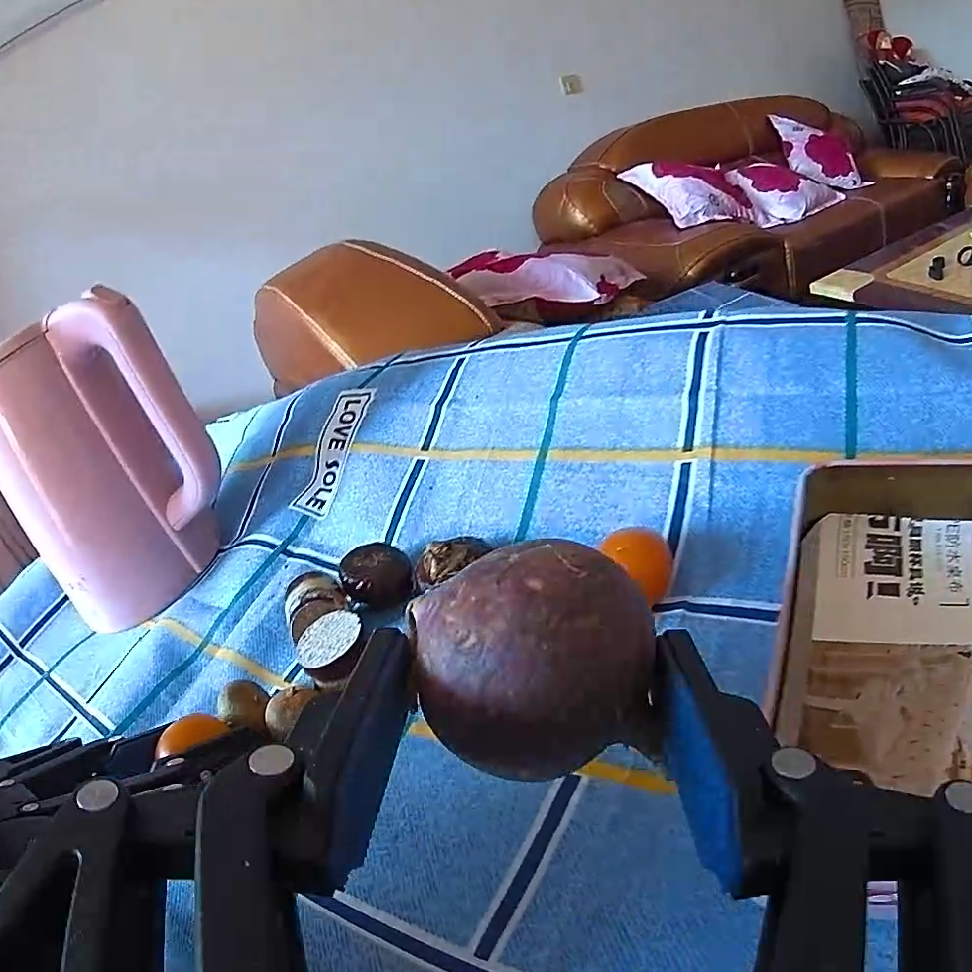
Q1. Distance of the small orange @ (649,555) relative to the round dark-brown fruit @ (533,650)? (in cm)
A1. About 14.6 centimetres.

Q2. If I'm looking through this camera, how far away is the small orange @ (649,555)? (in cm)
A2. 23.7 centimetres, roughly.

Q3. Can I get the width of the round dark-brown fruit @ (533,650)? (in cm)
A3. I'd estimate 4.5 centimetres.

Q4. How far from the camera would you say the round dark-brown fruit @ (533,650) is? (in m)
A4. Estimated at 0.098 metres.

